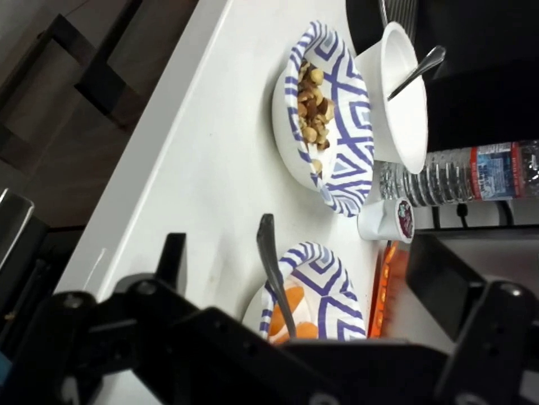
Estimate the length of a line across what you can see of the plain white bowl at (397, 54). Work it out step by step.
Physical size ≈ 13.1 cm
Edge pixels: (382, 36), (410, 171)
Size in the image = √((410 − 382)² + (171 − 36)²) = 138 px
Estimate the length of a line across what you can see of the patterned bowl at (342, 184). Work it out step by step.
Physical size ≈ 13.7 cm
Edge pixels: (313, 22), (329, 206)
Size in the image = √((329 − 313)² + (206 − 22)²) = 185 px
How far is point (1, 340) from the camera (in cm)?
22.3
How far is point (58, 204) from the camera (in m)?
0.30
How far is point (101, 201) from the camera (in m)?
0.23
